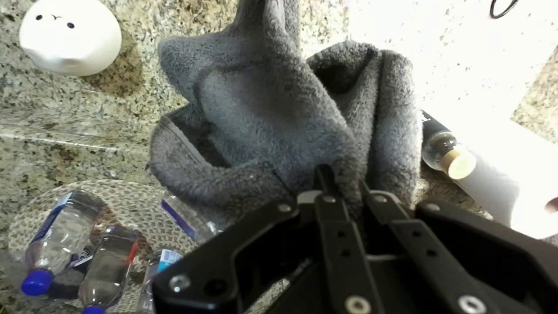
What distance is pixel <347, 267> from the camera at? 82 mm
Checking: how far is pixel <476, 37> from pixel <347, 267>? 752 mm
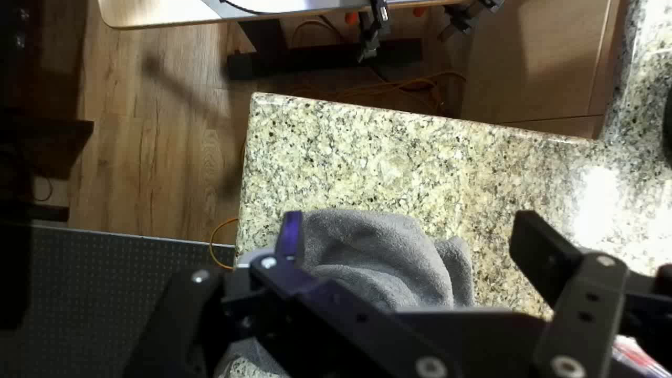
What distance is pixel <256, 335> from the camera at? 118 mm
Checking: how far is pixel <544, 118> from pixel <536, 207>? 316 mm
